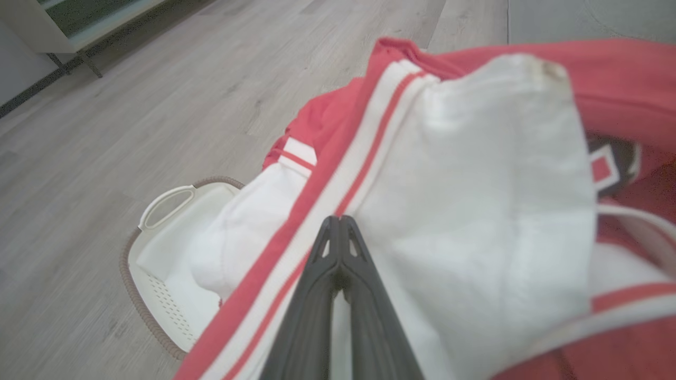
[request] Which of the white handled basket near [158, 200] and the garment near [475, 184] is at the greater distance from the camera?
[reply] white handled basket
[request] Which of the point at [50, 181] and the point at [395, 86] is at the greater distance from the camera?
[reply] point at [50, 181]
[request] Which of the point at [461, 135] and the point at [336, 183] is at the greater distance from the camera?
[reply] point at [336, 183]
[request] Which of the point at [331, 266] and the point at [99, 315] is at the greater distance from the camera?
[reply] point at [99, 315]
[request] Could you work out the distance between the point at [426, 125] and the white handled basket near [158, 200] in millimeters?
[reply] 526
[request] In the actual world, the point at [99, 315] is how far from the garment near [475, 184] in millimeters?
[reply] 755
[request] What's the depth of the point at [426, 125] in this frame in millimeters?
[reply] 75
